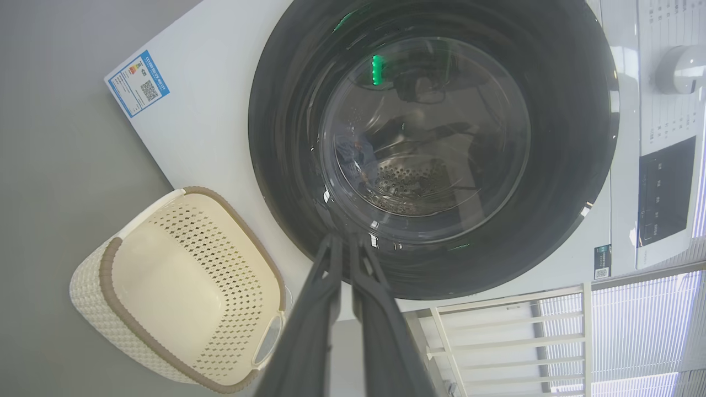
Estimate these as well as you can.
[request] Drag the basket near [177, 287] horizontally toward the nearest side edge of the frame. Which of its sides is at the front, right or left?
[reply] left
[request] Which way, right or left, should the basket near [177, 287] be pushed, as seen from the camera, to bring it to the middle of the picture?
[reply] right
